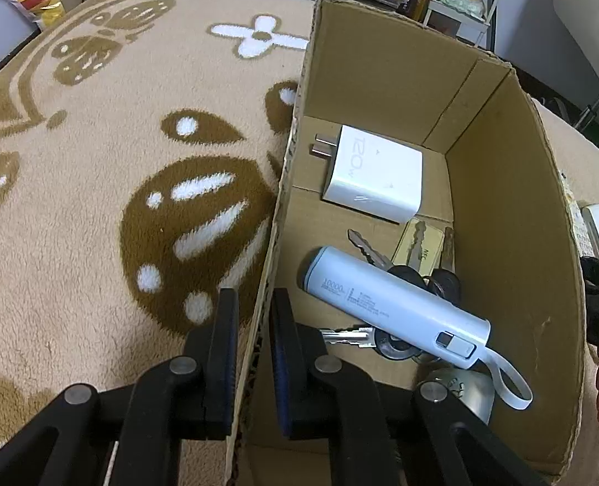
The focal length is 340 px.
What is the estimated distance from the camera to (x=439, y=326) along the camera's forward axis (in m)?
0.163

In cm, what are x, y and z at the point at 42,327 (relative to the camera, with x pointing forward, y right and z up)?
(15.9, -15.2, -5.6)

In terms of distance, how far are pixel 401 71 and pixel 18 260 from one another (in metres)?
0.286

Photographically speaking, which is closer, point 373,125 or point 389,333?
point 389,333

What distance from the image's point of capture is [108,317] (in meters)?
0.170

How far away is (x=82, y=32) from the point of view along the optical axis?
0.287m

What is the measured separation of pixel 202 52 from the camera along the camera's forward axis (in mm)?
274

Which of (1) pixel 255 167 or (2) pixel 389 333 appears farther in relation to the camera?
(1) pixel 255 167

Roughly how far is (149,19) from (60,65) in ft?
0.383

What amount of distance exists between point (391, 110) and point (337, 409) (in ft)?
0.715

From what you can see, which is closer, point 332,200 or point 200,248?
point 200,248

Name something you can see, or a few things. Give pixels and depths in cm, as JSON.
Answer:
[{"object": "cardboard box", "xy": [528, 204], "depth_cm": 16.1}]

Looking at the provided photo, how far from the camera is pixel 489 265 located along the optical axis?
0.622 ft

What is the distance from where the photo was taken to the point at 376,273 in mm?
176

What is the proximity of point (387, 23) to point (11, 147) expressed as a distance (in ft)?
1.004

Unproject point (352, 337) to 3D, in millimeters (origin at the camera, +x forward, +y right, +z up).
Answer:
(190, 31, -54)

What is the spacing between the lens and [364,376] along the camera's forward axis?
3.08 inches

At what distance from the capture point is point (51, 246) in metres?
0.179
